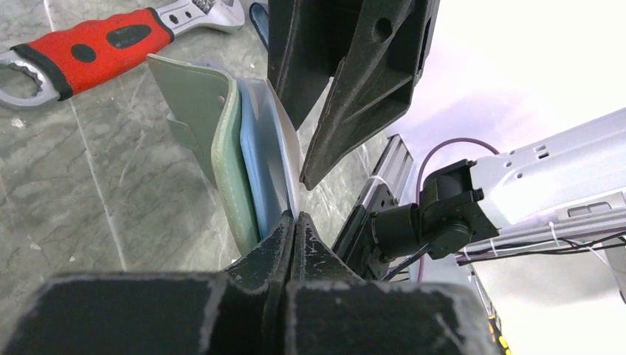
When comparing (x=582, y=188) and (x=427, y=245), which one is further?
(x=427, y=245)

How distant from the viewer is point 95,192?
0.190m

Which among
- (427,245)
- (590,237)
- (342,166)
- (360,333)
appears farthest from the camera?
(590,237)

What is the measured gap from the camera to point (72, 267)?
170mm

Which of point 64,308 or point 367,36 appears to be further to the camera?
point 367,36

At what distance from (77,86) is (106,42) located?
0.041m

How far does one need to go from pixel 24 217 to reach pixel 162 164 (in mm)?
84

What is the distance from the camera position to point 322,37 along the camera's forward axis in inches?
6.86

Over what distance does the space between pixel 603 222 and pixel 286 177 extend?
26.88 inches

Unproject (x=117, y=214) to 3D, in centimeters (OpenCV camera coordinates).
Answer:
(-12.1, 2.2, 19.6)

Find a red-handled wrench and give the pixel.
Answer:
(88,46)

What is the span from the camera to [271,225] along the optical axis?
5.29 inches

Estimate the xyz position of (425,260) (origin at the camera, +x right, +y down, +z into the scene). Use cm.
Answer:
(19.6, 14.0, 54.9)

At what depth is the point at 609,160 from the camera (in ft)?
0.855

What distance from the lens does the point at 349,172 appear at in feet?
1.456

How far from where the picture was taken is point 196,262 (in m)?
0.226

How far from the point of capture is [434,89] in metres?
0.584

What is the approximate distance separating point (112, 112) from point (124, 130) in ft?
0.045
